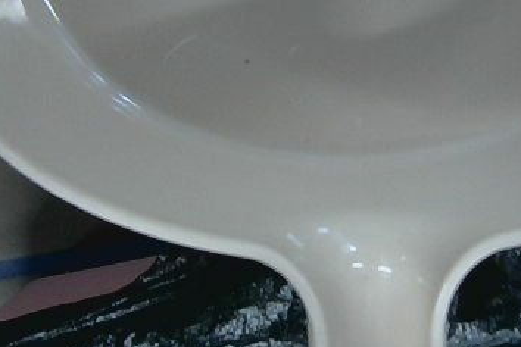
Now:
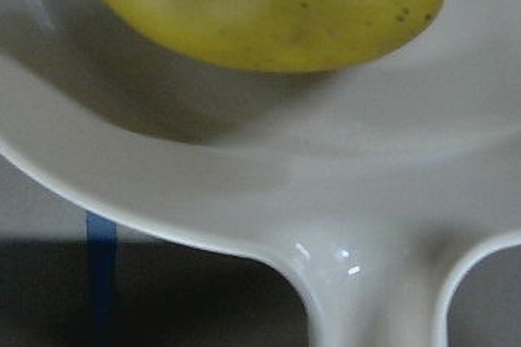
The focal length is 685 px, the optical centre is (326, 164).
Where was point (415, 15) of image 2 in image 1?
out of view
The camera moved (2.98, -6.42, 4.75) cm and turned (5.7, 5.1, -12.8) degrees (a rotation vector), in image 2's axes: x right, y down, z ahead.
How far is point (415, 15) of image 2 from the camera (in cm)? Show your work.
Match in image 1: out of view, so can't triangulate
Depth ~ 18.0 cm
